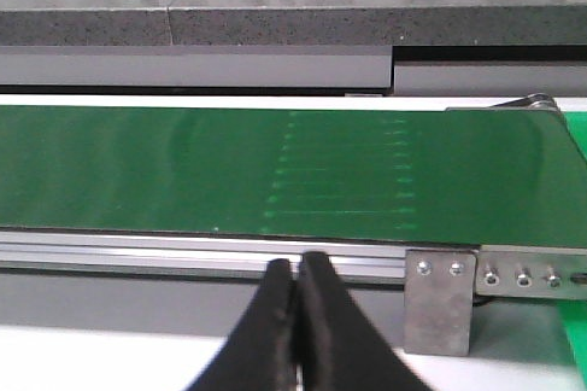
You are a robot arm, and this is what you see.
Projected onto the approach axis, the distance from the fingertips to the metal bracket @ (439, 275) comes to 5.6 inches.
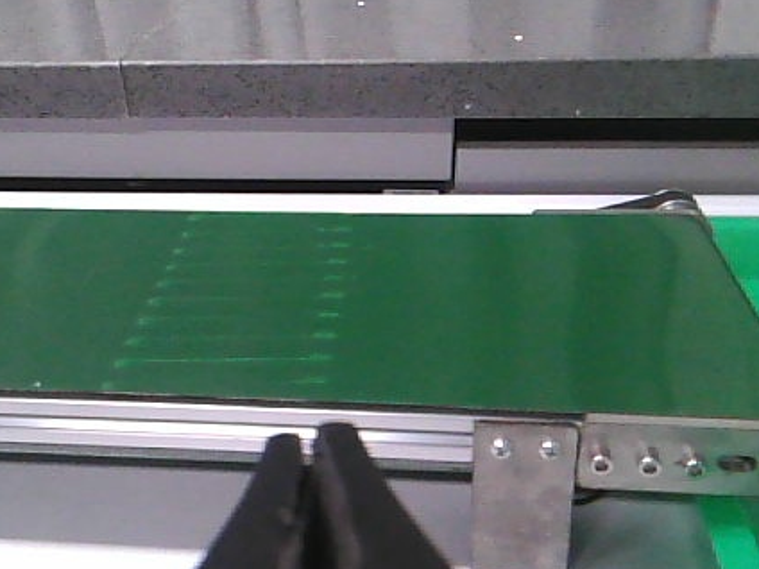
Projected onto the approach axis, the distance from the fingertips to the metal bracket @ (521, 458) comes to 5.6 inches.
